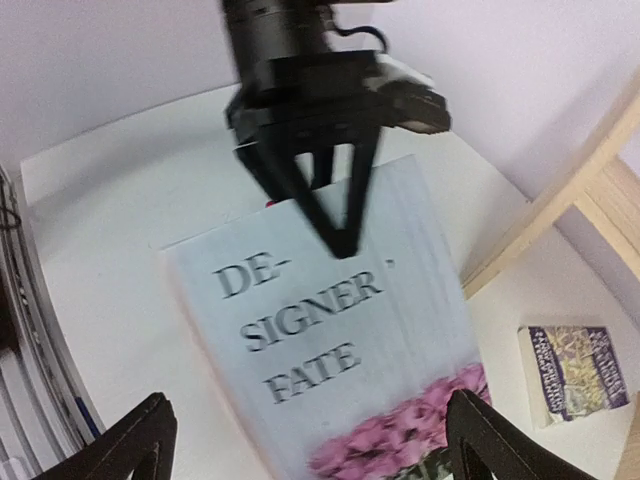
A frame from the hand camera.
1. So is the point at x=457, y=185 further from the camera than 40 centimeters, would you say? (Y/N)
Y.
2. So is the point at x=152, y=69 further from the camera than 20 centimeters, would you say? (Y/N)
Y.
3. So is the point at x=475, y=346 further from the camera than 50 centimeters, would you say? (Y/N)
N.
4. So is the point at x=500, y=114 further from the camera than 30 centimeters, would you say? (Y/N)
Y.
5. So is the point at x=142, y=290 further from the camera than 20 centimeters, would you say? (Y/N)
Y.
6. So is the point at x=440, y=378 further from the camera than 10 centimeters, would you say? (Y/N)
Y.
